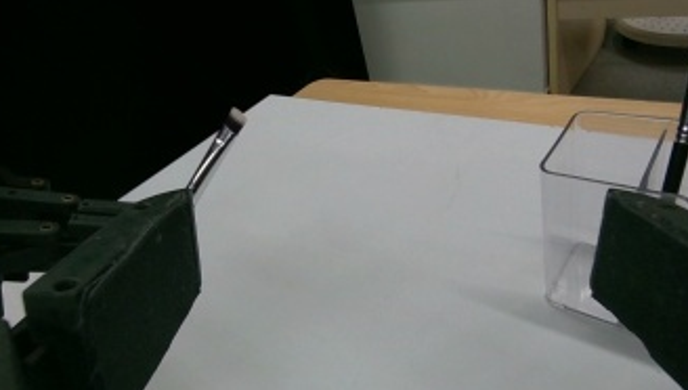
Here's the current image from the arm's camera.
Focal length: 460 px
Input: Is the camera closer to the organizer at <575, 231> than to point <617, 72>?
Output: yep
Input: How far back from the lens is the held brush at <215, 154>?
Output: approx. 20.7 centimeters
Input: From the camera's point of view, which is nearer: point <280, 296> or point <523, 82>?
Output: point <280, 296>
Input: Along the viewing direction, how far away is point <389, 208>?
Output: approx. 39.0 centimeters
Input: Distance, the held brush at <215, 154> to the organizer at <575, 231>?
Output: approx. 18.0 centimeters
